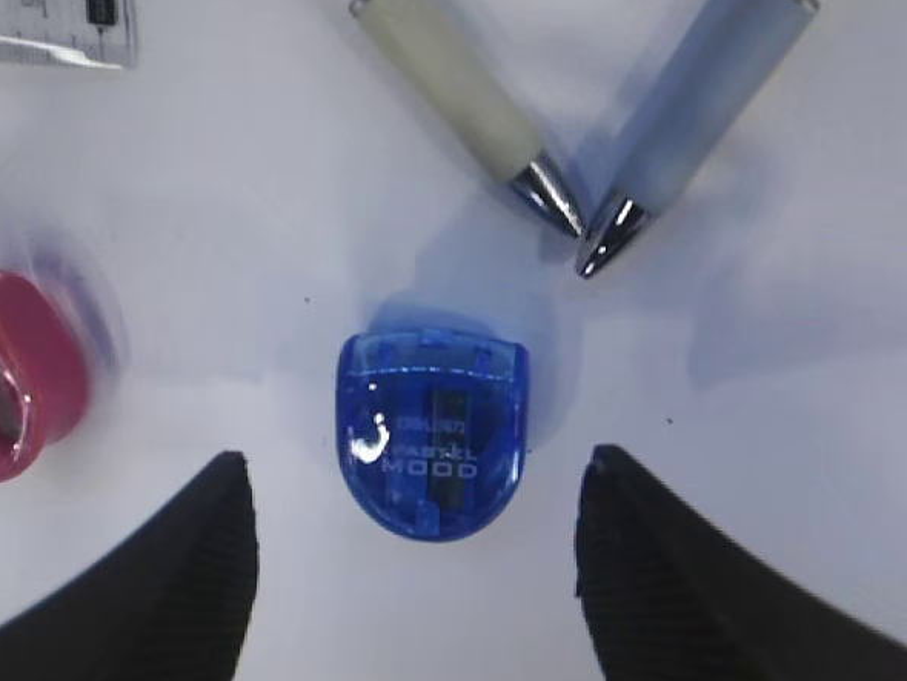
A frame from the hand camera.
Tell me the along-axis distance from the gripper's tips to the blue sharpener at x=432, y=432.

0.7 inches.

